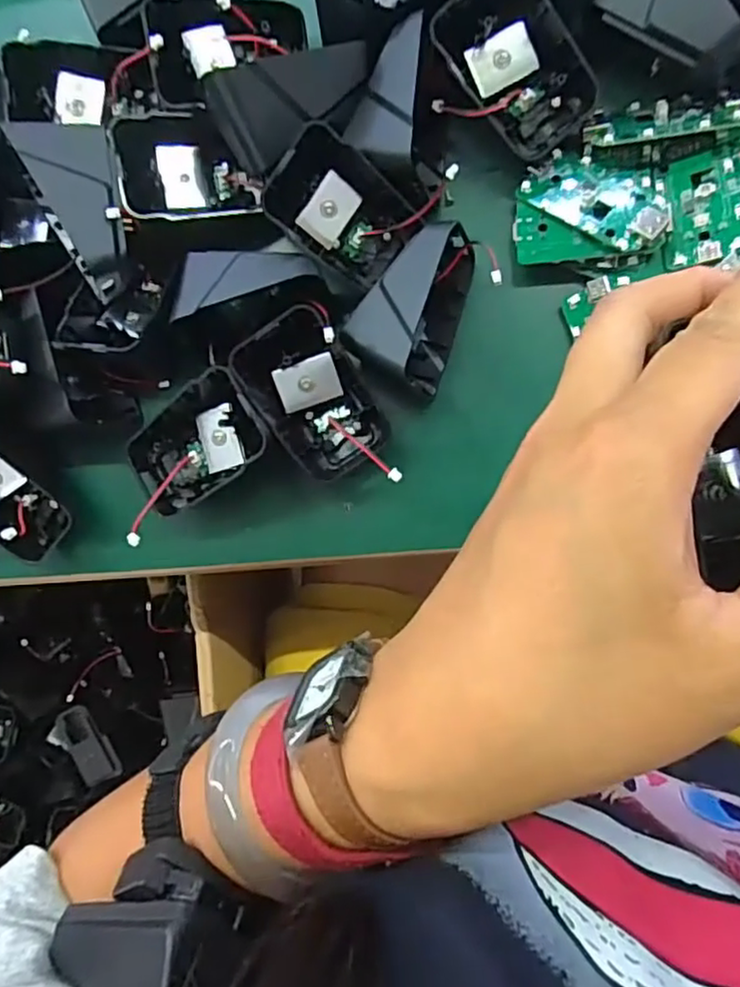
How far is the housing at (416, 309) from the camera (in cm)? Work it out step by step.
Edge pixels: (461, 225), (360, 355)
Physical size: about 7.1 cm
Apparent size = sqrt((461 - 360)^2 + (355 - 225)^2) = 165 px
Focal length: about 660 px
Depth = focal length * physical size / apparent size = 660 * 7.1 / 165 = 28.4 cm
